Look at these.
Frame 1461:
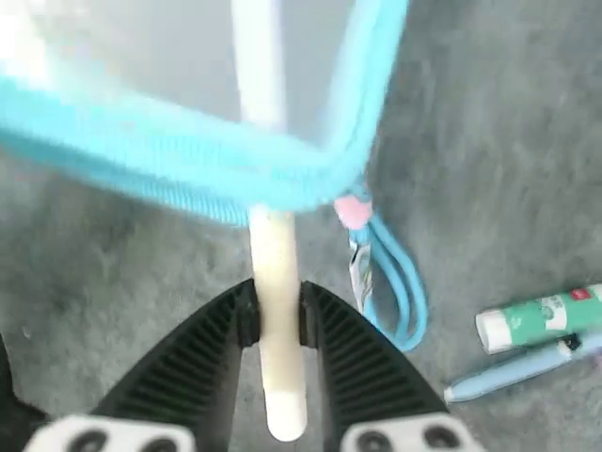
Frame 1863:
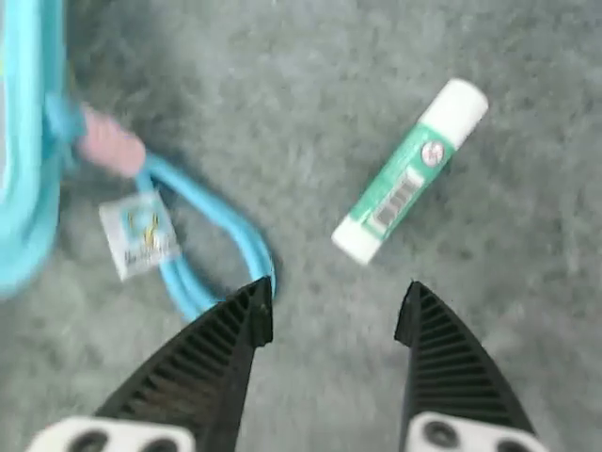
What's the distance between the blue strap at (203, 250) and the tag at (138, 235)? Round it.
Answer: 3cm
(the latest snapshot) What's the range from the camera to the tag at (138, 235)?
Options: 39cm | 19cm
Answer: 19cm
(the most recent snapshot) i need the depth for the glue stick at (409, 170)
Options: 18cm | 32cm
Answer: 18cm
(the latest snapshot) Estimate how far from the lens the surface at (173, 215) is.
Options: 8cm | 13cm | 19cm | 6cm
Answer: 19cm
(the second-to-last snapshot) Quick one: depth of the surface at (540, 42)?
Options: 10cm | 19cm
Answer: 19cm
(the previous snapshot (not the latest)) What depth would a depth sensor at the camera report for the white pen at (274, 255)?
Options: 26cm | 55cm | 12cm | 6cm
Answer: 12cm
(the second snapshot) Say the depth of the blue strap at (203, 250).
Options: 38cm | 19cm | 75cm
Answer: 19cm
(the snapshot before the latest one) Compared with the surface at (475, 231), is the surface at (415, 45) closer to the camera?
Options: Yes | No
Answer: Yes
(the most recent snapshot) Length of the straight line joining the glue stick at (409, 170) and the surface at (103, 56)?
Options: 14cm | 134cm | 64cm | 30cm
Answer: 14cm
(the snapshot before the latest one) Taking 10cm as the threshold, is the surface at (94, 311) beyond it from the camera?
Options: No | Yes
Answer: Yes
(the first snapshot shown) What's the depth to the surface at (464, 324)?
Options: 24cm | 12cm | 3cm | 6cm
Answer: 24cm
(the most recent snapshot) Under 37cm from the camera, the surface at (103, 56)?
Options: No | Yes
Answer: Yes
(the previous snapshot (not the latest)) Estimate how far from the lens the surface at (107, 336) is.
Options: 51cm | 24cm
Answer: 24cm
